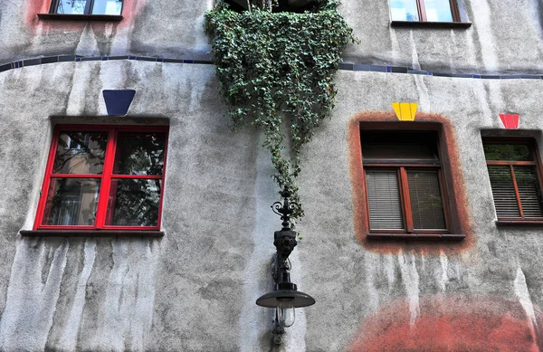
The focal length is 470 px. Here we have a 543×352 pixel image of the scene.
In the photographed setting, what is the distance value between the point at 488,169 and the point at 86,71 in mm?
5871

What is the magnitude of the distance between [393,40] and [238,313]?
4.65 m

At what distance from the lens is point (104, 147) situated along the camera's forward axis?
6.59 metres

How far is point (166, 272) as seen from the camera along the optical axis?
5.68 m

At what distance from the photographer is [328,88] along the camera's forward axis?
655 centimetres

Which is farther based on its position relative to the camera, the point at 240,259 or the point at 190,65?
the point at 190,65

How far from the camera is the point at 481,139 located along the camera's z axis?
6578 millimetres

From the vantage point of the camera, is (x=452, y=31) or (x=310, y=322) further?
(x=452, y=31)

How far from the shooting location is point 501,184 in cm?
662

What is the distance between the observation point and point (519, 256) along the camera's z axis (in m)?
5.93

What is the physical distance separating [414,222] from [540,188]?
1.91 m

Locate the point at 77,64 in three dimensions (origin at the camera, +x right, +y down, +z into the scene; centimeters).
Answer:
(-279, -160, 678)

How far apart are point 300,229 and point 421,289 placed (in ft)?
5.34

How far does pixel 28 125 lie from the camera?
6367mm

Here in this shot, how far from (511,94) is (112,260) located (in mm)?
5991

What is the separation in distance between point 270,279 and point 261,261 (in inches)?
9.4

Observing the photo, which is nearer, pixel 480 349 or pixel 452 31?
pixel 480 349

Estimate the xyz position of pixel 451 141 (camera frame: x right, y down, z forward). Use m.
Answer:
(2.49, -0.48, 6.54)

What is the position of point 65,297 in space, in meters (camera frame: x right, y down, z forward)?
(-2.41, 1.42, 5.52)

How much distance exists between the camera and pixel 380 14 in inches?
292

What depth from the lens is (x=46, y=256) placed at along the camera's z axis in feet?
18.6
